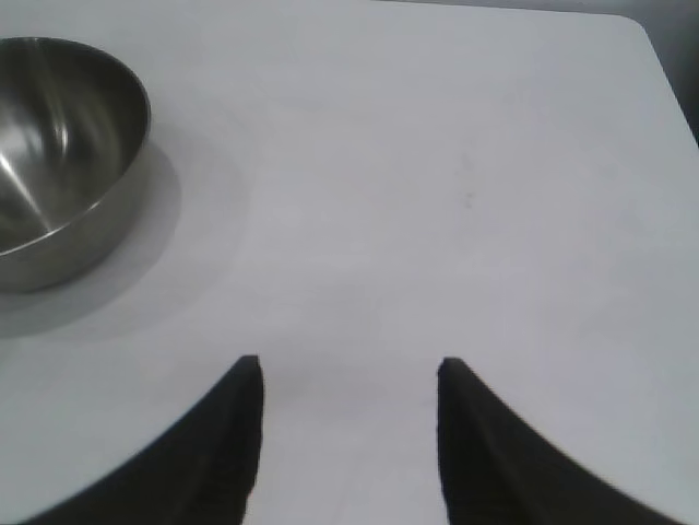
**What is the Euclidean distance between the spot at 45,268 and the spot at 377,436? Measure in cm.**
About 22.5 cm

**Please determine how far apart the spot at 389,389 and the spot at 505,450 are. Measure in cm.**
About 26.8 cm

**Judging from the image, how far is the spot at 215,483 from the spot at 269,188? Measure in cm.**
About 37.4 cm

**Tell me if the spot at 269,188 is nearer to the camera than 110 cm.**
Yes

**How far does the spot at 45,268 lie from the point of view of this shot? Measure in cm.**
About 34.5 cm

**How far does the camera sit from the spot at 215,483? Measure in cm.**
About 8.4 cm

